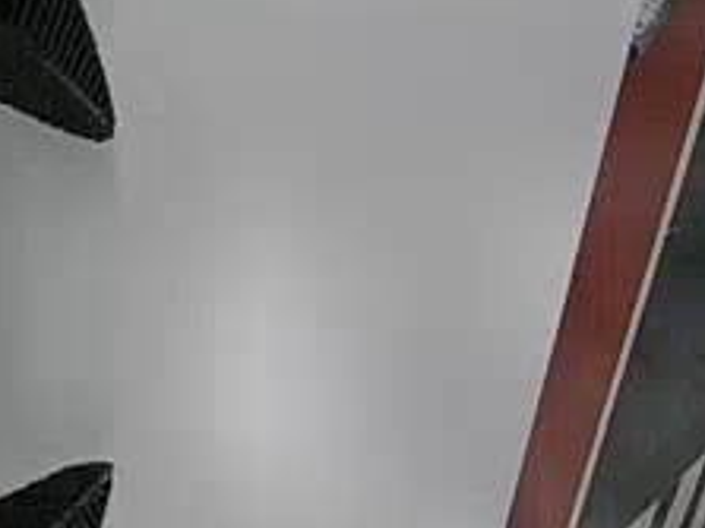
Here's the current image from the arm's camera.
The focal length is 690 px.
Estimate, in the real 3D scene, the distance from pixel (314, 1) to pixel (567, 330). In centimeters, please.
244.4 centimeters

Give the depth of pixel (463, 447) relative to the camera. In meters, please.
0.479 meters

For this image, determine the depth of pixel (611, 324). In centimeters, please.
283.7 centimeters

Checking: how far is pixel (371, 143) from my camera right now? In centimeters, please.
31.5 centimeters

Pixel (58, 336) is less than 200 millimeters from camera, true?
no

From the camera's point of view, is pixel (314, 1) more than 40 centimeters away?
no

